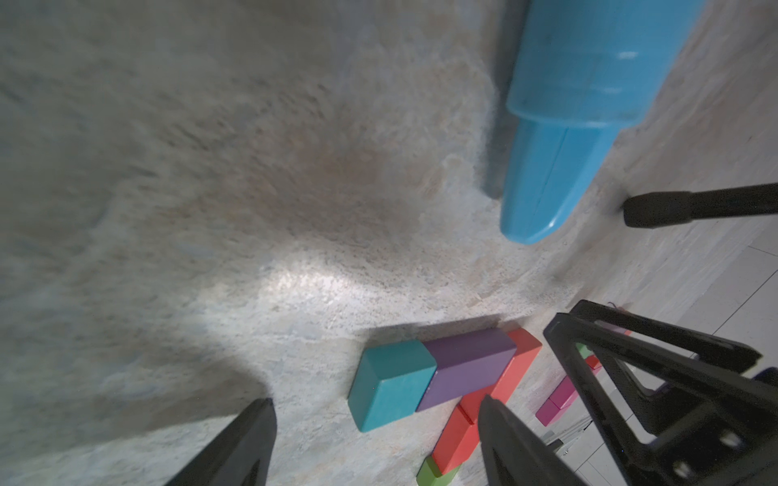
- You're looking through the wrist camera. How would you move to aim straight at the blue microphone at (x=560, y=168)? (in inches) Count right and down as positive.
= [+1.9, -2.9]
- Gripper aimed at the building blocks at (x=467, y=367), within 0.79 inches?
= Nope.
- Please estimate how far the building blocks at (x=467, y=367) lies ahead of the gripper tips along its pointing axis. (in inches)
= 1.1
